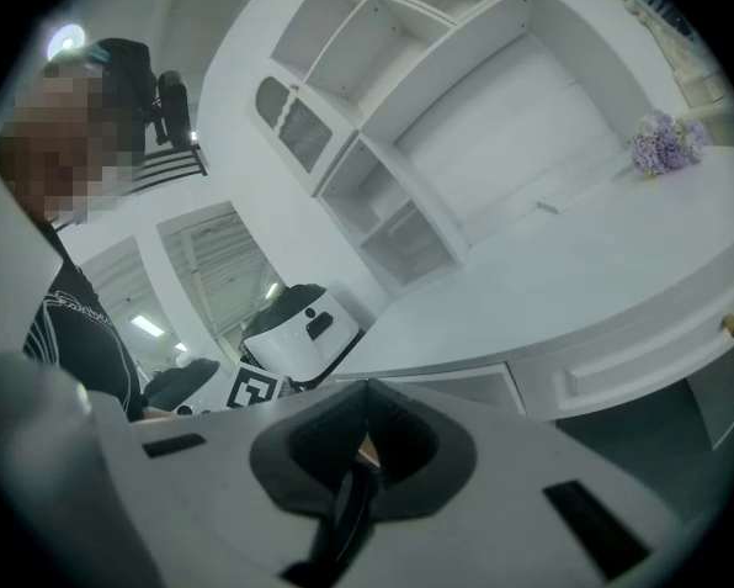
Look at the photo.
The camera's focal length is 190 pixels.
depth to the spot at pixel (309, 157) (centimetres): 55.6
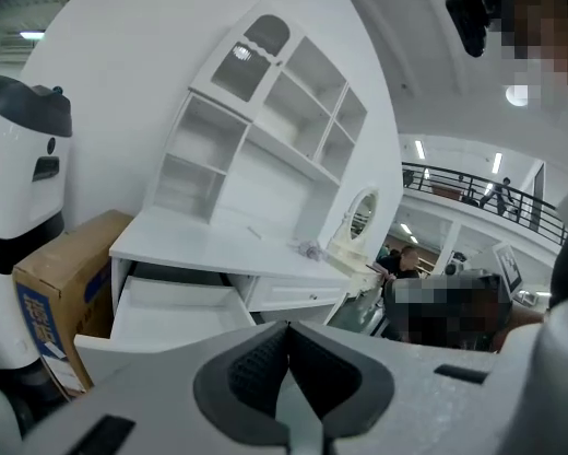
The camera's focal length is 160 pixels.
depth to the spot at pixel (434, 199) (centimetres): 320.4
